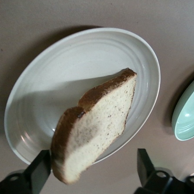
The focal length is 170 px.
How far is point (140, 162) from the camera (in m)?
0.136
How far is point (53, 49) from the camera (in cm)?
14.7
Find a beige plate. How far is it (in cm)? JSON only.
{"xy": [73, 63], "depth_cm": 18.1}
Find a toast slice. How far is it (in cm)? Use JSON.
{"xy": [95, 124], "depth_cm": 16.8}
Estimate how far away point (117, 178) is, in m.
0.387
